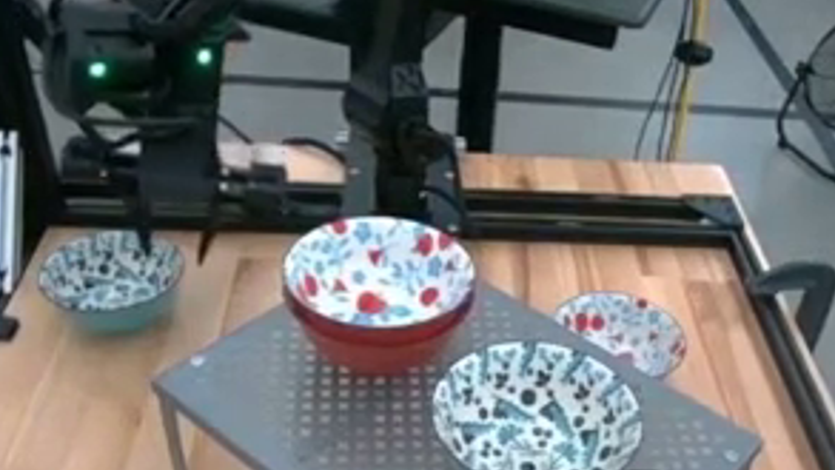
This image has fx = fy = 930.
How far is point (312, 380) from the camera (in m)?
0.595
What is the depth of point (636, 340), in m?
0.854
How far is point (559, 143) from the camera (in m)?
2.873
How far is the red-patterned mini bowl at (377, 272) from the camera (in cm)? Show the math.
Real size: about 12.1 cm
Edge pixels: (283, 274), (474, 274)
Size in pixels = 474 - 283 = 191 px
Depth = focal length * real size / size in pixels = 930 * 12.1 / 191 = 58.9 cm
